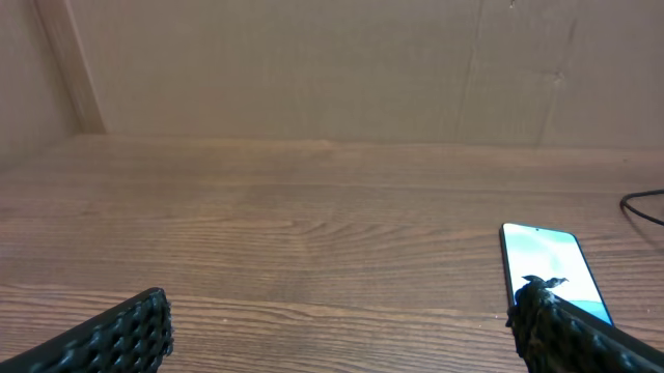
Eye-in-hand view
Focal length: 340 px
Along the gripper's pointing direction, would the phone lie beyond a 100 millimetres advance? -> yes
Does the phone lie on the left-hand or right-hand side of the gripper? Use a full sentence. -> With respect to the fingers, the phone is located on the right.
